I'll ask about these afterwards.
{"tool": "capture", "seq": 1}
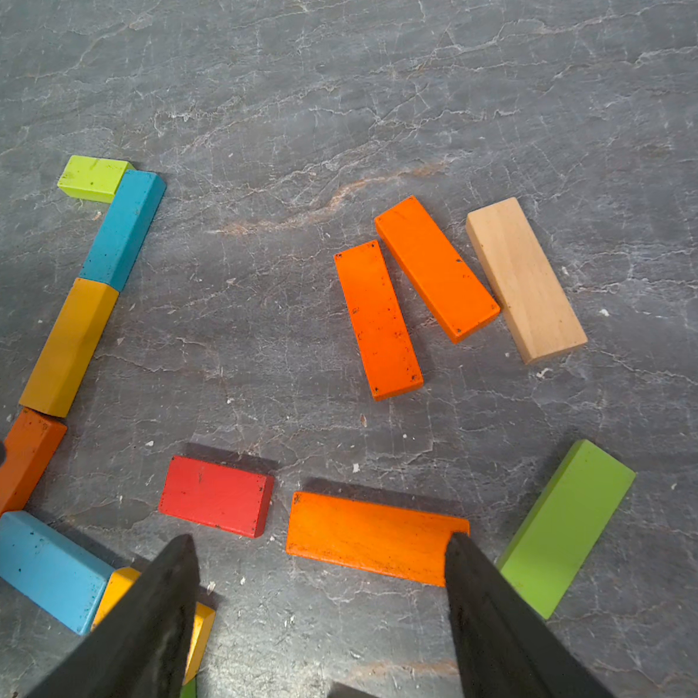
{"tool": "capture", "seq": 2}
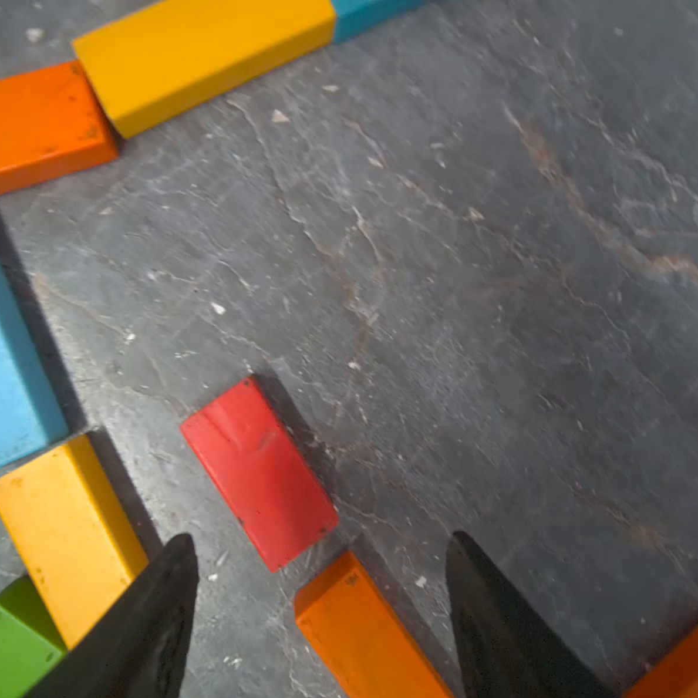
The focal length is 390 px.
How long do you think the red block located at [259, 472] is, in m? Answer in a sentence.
The estimate for the length of the red block located at [259, 472] is 0.061 m.
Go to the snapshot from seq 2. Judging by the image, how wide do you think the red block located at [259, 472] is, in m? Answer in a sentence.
A grasp on the red block located at [259, 472] requires a jaw opening of about 0.031 m.
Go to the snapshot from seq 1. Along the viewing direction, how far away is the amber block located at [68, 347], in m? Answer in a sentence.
The z-distance from the camera to the amber block located at [68, 347] is 0.275 m.
